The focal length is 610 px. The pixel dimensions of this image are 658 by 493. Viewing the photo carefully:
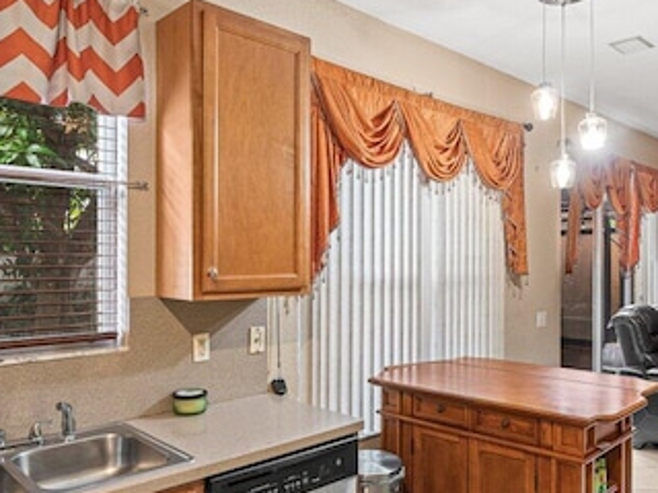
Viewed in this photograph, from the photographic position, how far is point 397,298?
3.47m

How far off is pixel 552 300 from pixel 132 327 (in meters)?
3.25

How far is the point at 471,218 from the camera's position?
391 cm

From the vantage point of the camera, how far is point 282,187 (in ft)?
8.13

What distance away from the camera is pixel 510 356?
164 inches

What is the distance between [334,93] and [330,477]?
178 centimetres

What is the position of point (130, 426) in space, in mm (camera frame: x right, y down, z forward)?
(-718, 661, 2257)

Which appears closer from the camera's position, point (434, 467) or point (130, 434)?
point (130, 434)

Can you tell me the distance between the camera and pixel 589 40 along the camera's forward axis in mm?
3632

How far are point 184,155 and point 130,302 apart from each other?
60 centimetres

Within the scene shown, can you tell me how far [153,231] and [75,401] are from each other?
2.26 feet

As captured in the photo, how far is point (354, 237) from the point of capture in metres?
3.24

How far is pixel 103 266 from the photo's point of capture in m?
2.40

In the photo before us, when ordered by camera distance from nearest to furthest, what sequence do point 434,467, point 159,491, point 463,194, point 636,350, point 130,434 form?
point 159,491, point 130,434, point 434,467, point 463,194, point 636,350

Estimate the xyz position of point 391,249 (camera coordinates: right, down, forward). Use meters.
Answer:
(0.36, 0.02, 3.45)

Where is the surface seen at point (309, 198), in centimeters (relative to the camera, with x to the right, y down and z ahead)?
(-8, -20, 262)

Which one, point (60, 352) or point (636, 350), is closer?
point (60, 352)

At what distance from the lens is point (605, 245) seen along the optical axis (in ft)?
18.0

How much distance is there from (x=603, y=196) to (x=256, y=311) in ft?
12.0

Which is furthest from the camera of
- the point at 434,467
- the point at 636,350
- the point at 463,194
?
the point at 636,350

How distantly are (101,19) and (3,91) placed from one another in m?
0.45

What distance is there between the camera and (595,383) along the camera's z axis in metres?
2.69
